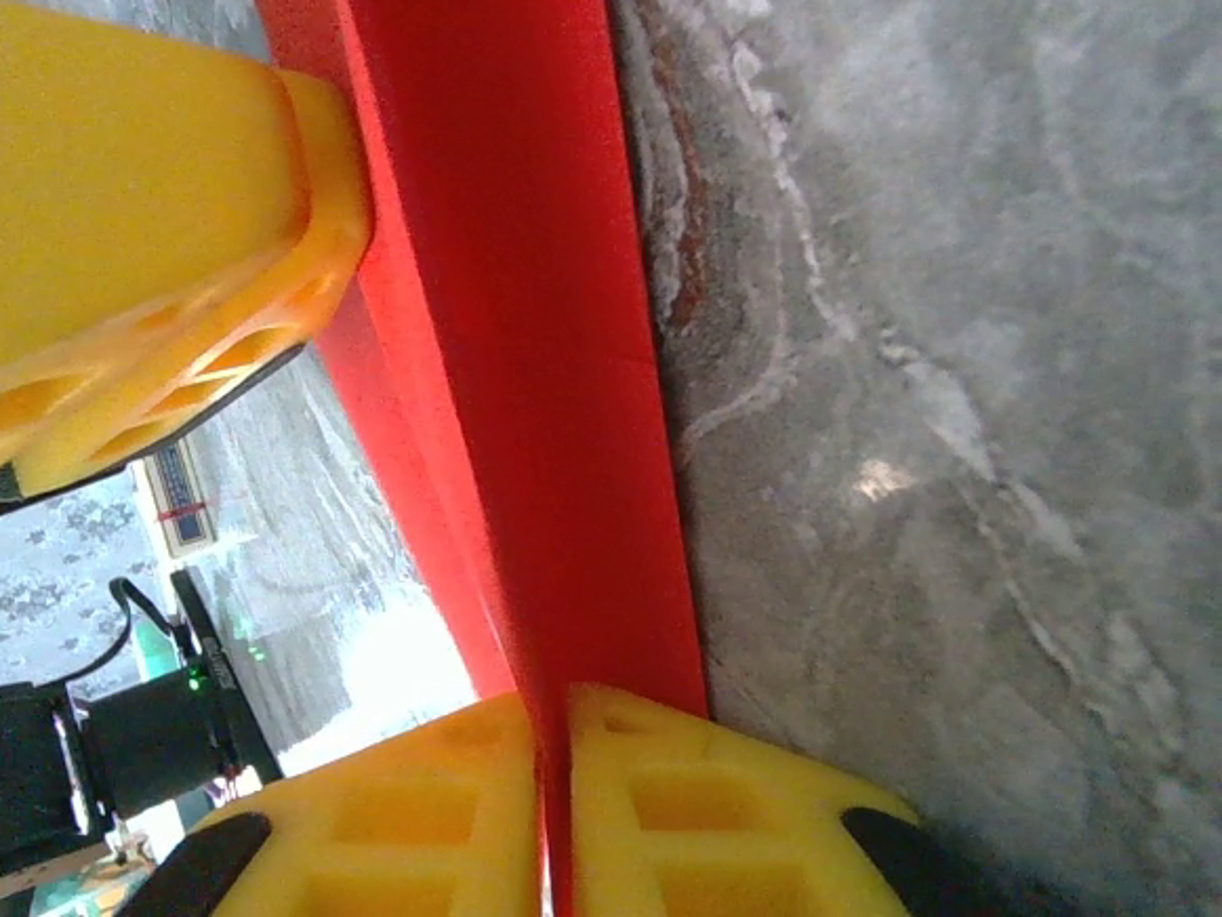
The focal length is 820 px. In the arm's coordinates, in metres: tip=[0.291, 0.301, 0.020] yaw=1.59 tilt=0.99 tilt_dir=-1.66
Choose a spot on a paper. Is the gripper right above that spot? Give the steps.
Paper: pixel (510, 223)
Where the gripper would land: (617, 696)
Error right in the picture ~ -0.004 m
Error up in the picture ~ 0.055 m
Picture right, in the arm's axes = (cos(yaw), sin(yaw)) = (cos(1.59), sin(1.59)) = (-0.019, 1.000)
Picture up, in the arm's axes = (-sin(yaw), cos(yaw)) = (-1.000, -0.019)
Move = error right * picture right + error up * picture up = -0.004 * (-0.019, 1.000) + 0.055 * (-1.000, -0.019) = (-0.055, -0.005) m
Target = tip + move = (0.291, 0.301) + (-0.055, -0.005) = (0.236, 0.296) m
Distance to move = sqrt((-0.055)**2 + (-0.005)**2) = 0.055 m
Lined up (within 0.02 m)? 0.055 >= 0.02, so no
